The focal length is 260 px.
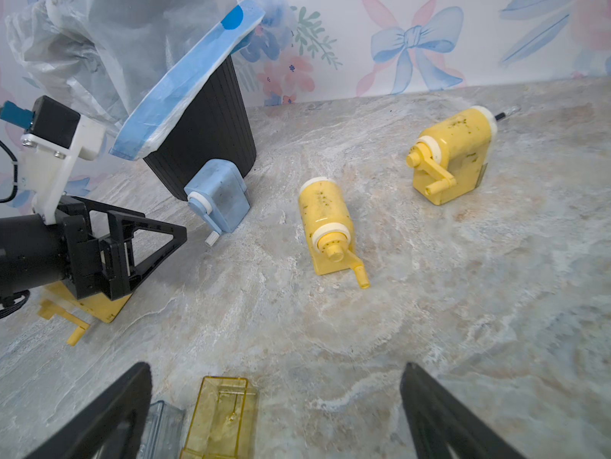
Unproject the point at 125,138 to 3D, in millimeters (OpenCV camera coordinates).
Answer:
(-223, -104, 294)

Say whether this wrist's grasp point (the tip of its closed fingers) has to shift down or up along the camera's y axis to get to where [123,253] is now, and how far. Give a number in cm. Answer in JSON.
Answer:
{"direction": "up", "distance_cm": 3.2}

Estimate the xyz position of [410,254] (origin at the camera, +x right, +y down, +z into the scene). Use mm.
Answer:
(113, 26, 295)

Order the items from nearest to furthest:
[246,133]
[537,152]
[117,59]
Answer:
[117,59] < [537,152] < [246,133]

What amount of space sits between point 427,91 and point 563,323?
442 millimetres

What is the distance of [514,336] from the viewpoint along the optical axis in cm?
23.0

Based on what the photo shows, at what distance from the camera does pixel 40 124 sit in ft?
0.584

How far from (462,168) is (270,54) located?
48.3cm

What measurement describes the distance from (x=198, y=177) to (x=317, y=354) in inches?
9.91

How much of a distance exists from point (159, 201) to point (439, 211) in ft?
1.516

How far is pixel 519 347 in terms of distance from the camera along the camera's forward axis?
0.225 m

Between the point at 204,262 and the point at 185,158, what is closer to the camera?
the point at 204,262

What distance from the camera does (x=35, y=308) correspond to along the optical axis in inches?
13.92

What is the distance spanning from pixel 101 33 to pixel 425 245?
15.17 inches

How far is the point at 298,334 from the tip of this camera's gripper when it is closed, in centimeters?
17.3

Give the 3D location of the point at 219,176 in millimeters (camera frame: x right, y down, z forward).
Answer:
(-115, -65, 329)

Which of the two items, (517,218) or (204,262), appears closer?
(517,218)

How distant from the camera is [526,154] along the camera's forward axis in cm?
35.6

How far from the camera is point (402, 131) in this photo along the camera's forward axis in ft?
1.458

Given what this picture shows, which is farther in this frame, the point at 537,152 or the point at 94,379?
the point at 537,152

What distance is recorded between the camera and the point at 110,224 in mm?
192

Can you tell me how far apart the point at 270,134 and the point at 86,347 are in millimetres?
446

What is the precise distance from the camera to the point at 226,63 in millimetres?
359

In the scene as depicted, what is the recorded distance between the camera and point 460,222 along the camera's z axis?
310mm

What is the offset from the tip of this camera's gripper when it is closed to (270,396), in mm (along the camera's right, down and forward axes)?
(-24, 90, 135)

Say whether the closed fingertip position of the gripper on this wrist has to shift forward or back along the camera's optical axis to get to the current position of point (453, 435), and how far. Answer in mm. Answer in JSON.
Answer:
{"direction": "back", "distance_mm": 23}

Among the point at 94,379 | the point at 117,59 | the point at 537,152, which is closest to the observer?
the point at 117,59
